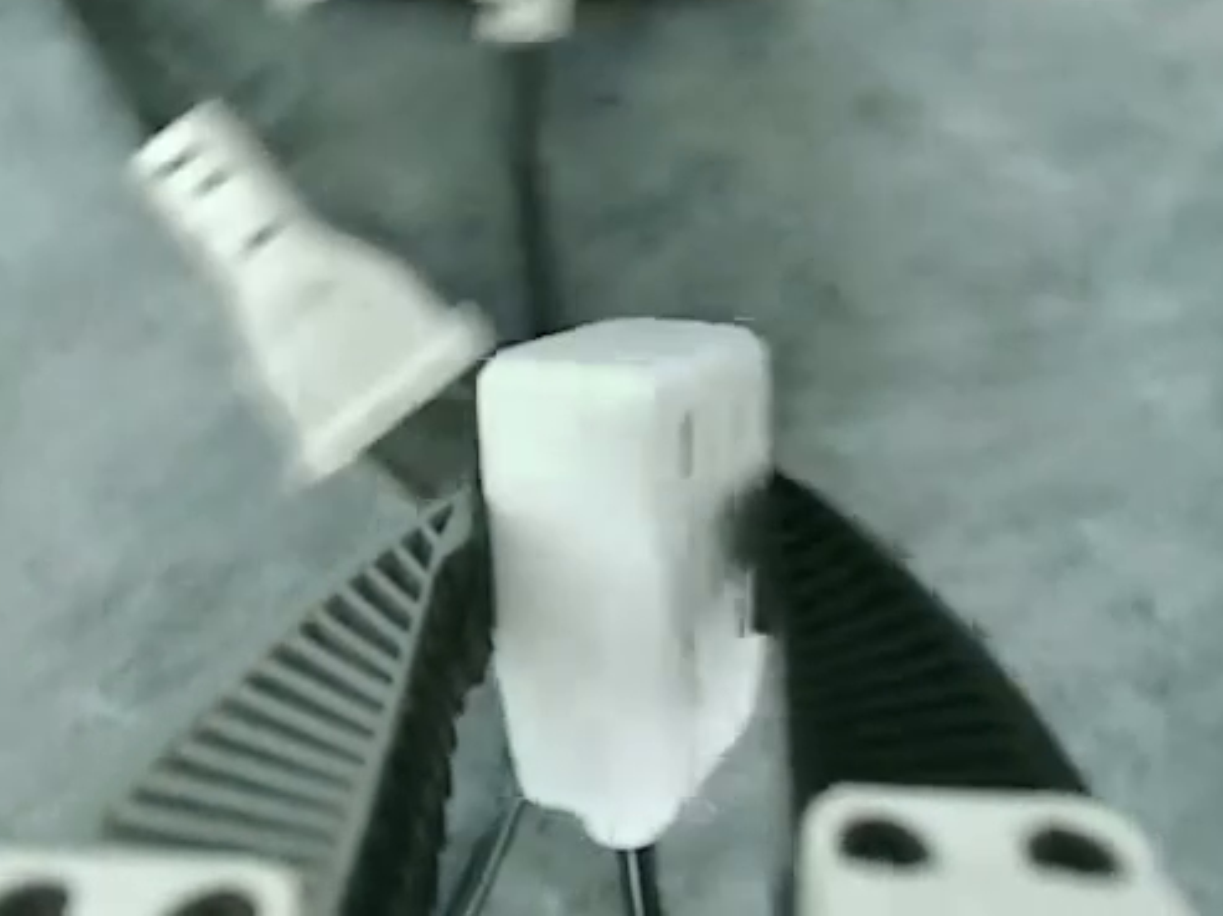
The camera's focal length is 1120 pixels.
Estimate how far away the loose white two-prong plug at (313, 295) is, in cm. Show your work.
True size ~ 4.2 cm
Endpoints: (174, 119), (408, 415)
Apparent size = sqrt((408 - 174)**2 + (415 - 119)**2) = 377 px
Depth = focal length * true size / apparent size = 1120 * 4.2 / 377 = 12.5 cm
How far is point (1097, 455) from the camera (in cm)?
13.7
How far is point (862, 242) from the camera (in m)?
0.131
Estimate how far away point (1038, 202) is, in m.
0.131
